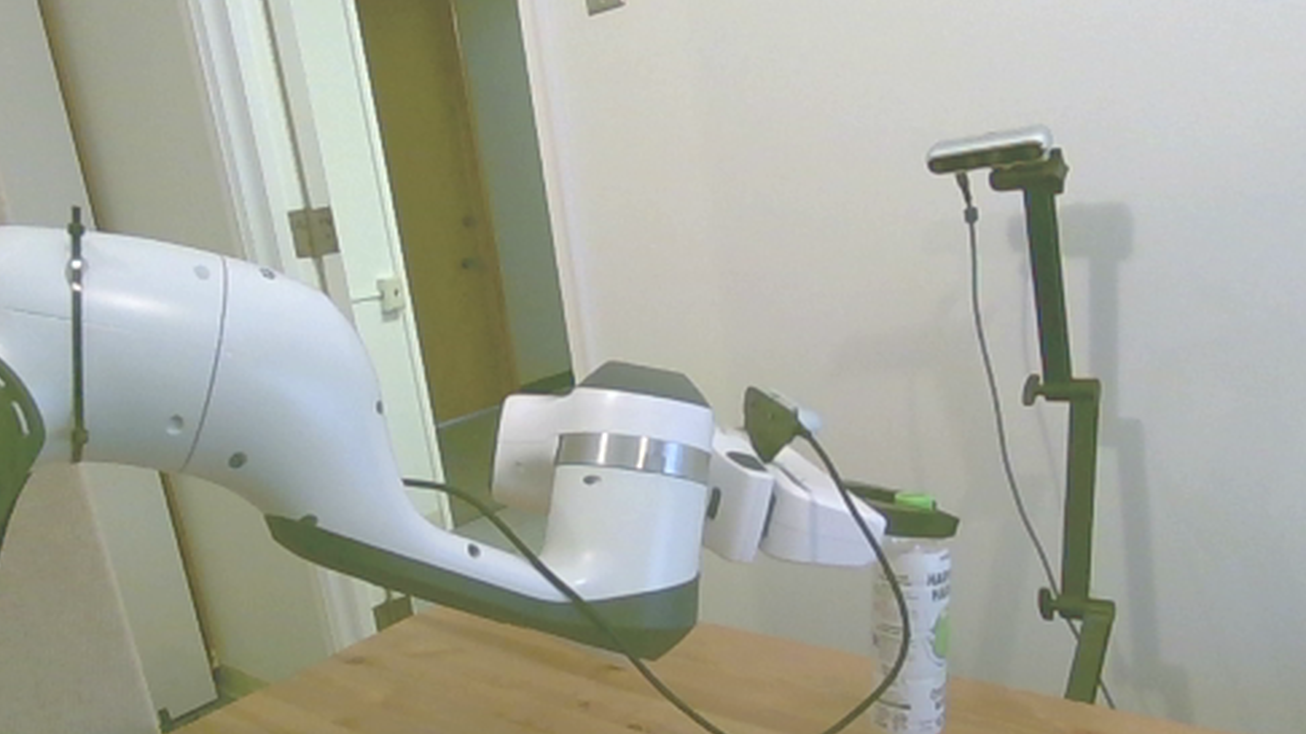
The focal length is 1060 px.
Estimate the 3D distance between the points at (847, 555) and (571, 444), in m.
0.20
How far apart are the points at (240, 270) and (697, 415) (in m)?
0.27
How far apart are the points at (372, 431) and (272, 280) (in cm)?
8.4
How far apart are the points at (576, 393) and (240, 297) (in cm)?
21.8
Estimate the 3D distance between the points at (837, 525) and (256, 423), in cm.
36.8
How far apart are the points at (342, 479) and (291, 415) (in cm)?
4.2
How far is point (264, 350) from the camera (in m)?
0.48
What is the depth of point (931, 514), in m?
0.79
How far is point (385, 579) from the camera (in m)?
0.55
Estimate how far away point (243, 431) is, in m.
0.49
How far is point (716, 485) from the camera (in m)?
0.72
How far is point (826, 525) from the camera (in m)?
0.69
